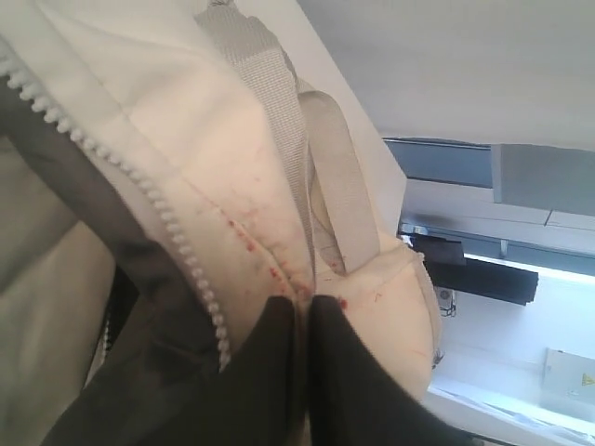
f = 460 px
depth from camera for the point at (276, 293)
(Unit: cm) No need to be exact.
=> Somewhere near 13 cm.
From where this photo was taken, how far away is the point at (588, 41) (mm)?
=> About 429 mm from the camera.
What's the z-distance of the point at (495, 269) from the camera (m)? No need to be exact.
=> Estimated at 3.80 m.
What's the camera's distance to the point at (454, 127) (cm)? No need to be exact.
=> I'd estimate 71 cm.
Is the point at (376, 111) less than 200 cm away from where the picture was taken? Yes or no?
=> Yes
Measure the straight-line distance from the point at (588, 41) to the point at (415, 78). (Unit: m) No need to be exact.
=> Close to 0.20 m.
